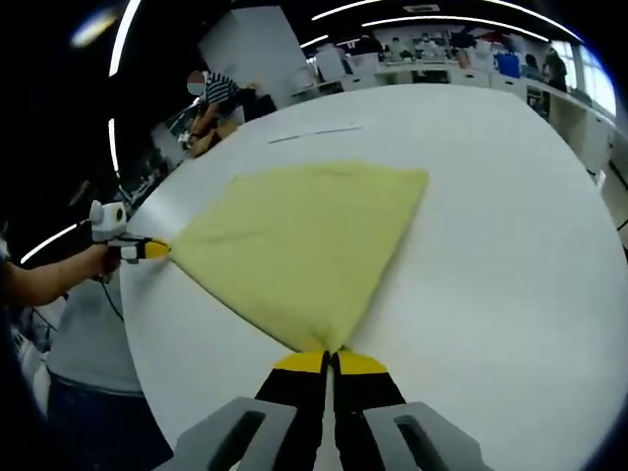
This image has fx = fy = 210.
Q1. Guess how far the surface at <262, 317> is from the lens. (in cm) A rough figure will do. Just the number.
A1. 16

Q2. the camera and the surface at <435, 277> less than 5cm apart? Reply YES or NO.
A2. NO

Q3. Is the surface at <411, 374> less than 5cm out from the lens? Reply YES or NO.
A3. NO

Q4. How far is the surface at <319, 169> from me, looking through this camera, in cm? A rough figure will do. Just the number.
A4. 29

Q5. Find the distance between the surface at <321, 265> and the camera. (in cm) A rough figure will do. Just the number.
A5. 17

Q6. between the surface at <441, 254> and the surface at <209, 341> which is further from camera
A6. surface at <209, 341>

